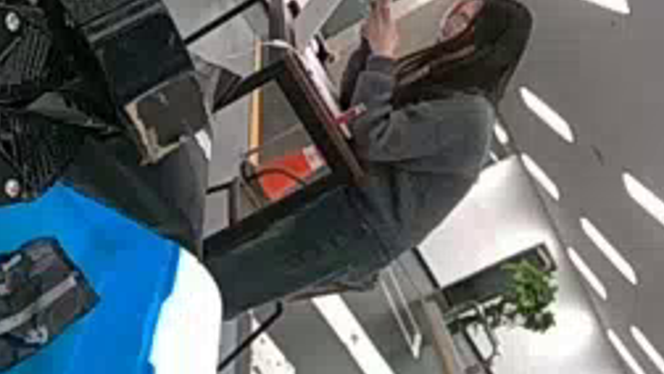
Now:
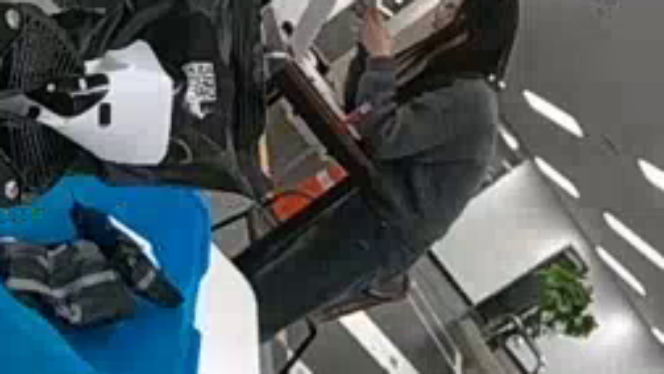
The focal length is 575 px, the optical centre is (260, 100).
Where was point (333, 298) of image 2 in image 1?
[303, 287]
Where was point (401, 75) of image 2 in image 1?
[401, 77]
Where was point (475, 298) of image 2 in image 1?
[442, 282]
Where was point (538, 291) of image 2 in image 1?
[505, 282]
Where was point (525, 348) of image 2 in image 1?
[483, 336]
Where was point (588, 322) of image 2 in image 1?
[547, 319]
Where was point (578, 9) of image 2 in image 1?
[590, 17]
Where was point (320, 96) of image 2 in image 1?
[316, 90]
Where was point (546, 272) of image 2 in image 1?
[516, 267]
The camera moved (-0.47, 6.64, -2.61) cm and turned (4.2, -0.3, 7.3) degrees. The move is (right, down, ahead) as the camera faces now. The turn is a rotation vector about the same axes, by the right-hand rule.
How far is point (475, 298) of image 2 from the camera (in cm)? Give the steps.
In image 1: (442, 282)
Lens distortion: small
Without the rotation = (442, 282) rotated by (-4.2, 0.3, -7.3) degrees = (475, 304)
Disparity in y = 304 - 298 = 6 px, too small to triangulate
Depth ≈ 673.4 cm
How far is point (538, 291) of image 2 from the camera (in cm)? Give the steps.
In image 1: (505, 282)
Lens distortion: small
Without the rotation = (505, 282) rotated by (-4.2, 0.3, -7.3) degrees = (539, 296)
Disparity in y = 296 - 291 = 5 px, too small to triangulate
Depth ≈ 669.1 cm
